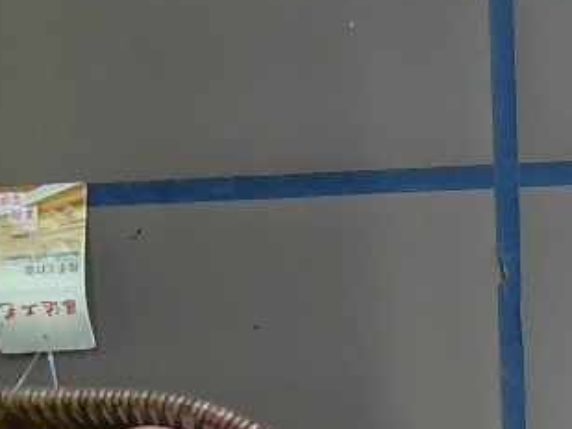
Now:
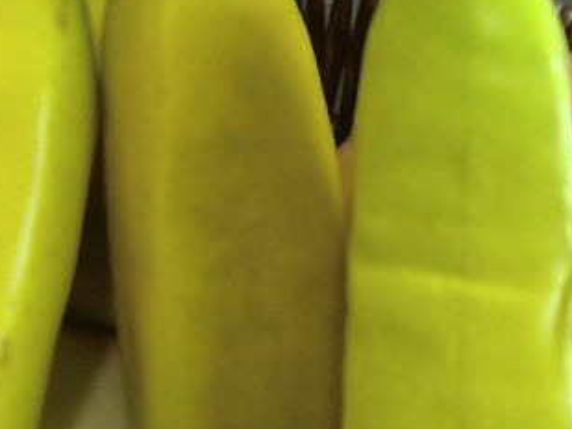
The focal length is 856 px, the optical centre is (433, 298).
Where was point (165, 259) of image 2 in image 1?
out of view
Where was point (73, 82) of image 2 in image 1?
out of view
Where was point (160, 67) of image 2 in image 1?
out of view
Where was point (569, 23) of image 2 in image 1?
[151, 404]
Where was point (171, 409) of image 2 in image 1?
out of view
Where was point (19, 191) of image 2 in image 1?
out of view
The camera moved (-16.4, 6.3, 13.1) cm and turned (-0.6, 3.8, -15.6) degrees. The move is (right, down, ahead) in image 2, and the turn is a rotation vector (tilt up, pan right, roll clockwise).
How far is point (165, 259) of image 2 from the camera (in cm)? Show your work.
Match in image 1: out of view, so can't triangulate
Estimated depth ≈ 13.5 cm
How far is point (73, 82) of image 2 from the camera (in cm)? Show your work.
Match in image 1: out of view, so can't triangulate
Estimated depth ≈ 13.7 cm
